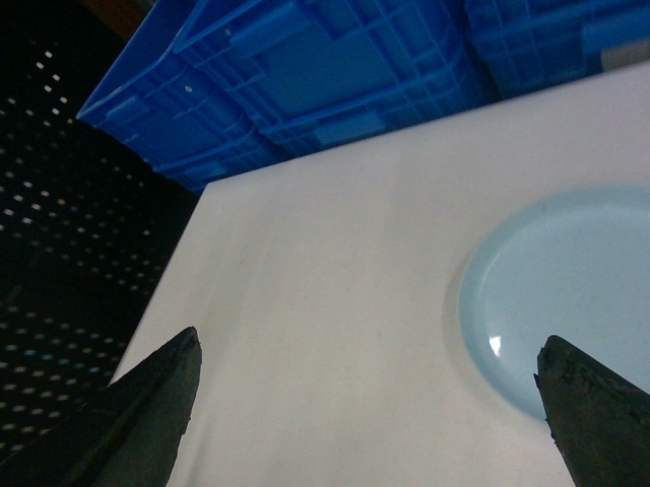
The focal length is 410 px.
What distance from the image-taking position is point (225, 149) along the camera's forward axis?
65.7cm

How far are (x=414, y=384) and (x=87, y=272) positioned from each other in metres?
0.945

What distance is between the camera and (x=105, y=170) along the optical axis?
1024mm

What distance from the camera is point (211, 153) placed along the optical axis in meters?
0.681

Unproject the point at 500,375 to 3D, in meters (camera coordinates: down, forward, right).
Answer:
(0.091, 0.301, 0.125)

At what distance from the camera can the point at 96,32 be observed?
996 mm

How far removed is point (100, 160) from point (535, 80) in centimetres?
98.6

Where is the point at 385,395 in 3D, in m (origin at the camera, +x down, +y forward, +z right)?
(0.121, 0.347, 0.046)

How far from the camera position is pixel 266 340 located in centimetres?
46.9

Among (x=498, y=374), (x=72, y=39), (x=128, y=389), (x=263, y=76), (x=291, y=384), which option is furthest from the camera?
(x=72, y=39)

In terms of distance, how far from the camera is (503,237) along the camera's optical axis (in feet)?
1.149

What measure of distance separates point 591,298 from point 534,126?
0.612ft

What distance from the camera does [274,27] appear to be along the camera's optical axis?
41.8 cm

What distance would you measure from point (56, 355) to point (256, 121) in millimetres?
775

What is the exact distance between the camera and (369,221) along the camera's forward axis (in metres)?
0.464

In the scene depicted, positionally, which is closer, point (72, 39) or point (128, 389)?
point (128, 389)

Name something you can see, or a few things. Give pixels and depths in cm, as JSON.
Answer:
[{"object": "dark perforated panel", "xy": [61, 203], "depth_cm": 96.3}, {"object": "blue tray", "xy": [569, 294], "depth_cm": 30.1}]

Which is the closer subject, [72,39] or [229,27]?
[229,27]
